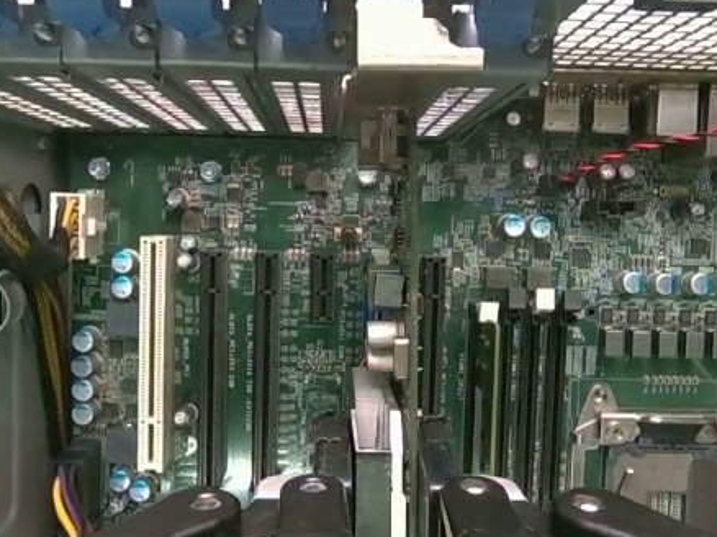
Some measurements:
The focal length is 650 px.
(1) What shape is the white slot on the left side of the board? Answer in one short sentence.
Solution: It is a long, narrow rectangle.
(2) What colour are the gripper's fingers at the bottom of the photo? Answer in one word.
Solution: Black
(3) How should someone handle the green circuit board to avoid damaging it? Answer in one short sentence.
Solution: Discharge static first and avoid touching its components.
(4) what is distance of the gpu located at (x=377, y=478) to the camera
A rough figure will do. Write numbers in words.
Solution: thirteen centimetres
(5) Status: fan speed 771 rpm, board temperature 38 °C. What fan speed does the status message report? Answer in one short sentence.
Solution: The fan speed is 771 rpm.
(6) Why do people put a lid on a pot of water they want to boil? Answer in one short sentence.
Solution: The lid traps heat so the water boils faster.
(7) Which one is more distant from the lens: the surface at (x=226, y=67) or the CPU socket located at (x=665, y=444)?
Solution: the CPU socket located at (x=665, y=444)
